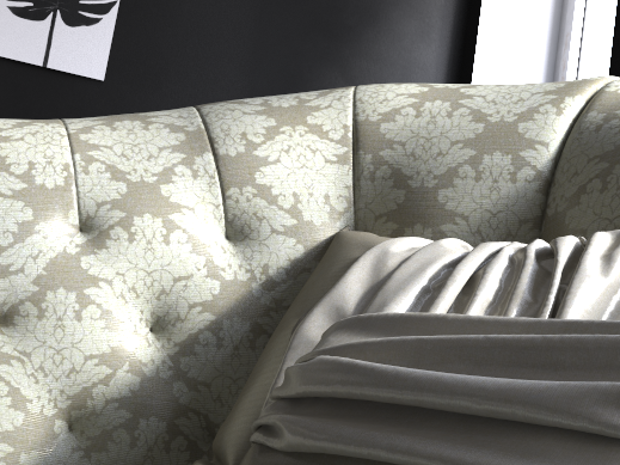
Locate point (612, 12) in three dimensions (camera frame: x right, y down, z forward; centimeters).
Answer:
(98, -71, 362)

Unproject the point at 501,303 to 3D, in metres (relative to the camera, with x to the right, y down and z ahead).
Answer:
(0.21, 0.08, 1.21)

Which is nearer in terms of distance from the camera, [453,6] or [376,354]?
[376,354]

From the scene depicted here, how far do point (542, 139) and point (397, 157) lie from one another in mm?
206

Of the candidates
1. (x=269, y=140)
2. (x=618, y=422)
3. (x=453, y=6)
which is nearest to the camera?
(x=618, y=422)

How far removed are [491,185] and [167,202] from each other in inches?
18.2

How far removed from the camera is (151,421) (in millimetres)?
1439

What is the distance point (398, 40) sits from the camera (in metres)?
3.76

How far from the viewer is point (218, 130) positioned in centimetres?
163

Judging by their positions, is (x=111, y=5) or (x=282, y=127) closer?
(x=282, y=127)

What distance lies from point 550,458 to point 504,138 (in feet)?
2.94

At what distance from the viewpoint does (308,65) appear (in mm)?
3643

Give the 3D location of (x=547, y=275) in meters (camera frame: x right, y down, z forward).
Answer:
(0.27, 0.05, 1.22)

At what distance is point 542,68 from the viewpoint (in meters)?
3.82

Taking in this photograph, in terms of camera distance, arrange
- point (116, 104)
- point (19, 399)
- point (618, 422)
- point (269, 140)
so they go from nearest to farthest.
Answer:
point (618, 422)
point (19, 399)
point (269, 140)
point (116, 104)

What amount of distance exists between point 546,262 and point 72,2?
2.50 m

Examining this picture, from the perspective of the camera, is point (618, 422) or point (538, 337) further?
point (538, 337)

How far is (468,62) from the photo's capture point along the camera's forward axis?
3778mm

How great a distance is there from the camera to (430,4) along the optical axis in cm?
381

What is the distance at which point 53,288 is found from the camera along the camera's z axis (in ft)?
4.73

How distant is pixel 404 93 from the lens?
1.69m

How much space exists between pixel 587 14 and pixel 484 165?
2425 millimetres

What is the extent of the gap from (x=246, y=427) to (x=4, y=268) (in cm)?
45
